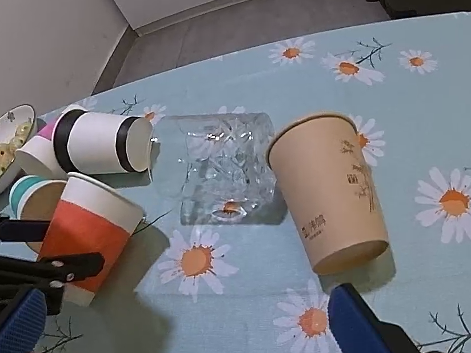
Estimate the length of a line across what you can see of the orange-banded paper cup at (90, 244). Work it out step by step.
Physical size ≈ 6.1 cm
Opposite edges: (51, 220), (116, 260)
Size in the image = √((116 - 51)² + (260 - 220)²) = 76 px
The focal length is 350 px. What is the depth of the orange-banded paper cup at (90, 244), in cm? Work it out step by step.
Distance from the camera = focal length · physical size / size in the image = 350 · 6.1 / 76 = 28.1 cm
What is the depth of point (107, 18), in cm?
143.2
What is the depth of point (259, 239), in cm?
25.6
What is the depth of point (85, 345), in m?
0.268
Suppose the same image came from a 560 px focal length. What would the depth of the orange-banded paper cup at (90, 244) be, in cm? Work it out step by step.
Distance from the camera = focal length · physical size / size in the image = 560 · 6.1 / 76 = 44.9 cm
